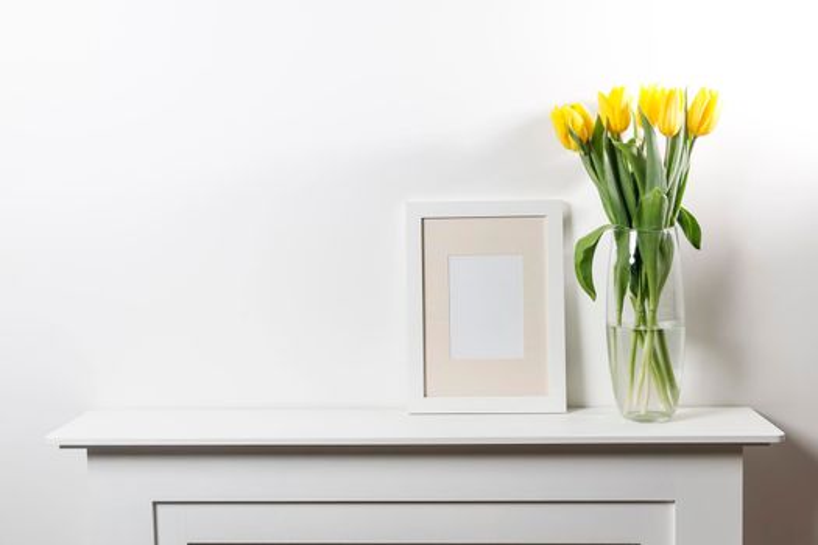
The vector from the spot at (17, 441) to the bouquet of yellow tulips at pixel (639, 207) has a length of 4 feet.
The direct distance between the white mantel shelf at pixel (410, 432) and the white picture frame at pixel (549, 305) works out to 1 foot.
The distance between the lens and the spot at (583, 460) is 8 feet.
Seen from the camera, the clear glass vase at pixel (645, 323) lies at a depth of 8 feet.
